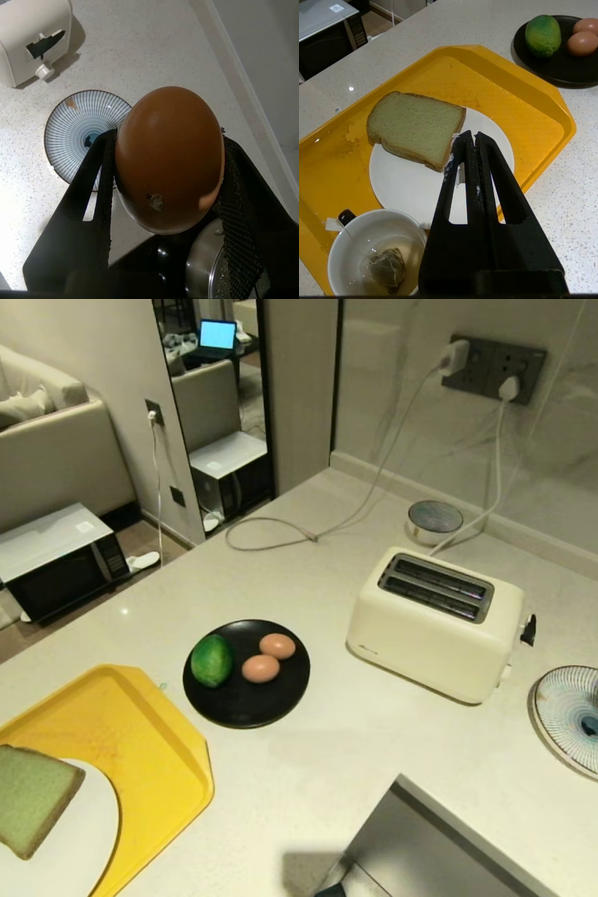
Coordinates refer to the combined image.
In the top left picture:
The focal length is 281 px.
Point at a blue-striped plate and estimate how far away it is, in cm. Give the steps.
Position in the image: (82, 129)
Endpoints: (49, 160), (107, 92)
Size in pixels = √((107 − 49)² + (160 − 92)²) = 89 px
Actual size ≈ 15.2 cm
Distance = focal length × actual size / size in pixels = 281 × 15.2 / 89 = 48.0 cm
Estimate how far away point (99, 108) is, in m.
0.485
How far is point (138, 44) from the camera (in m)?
0.532
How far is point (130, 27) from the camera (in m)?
0.530
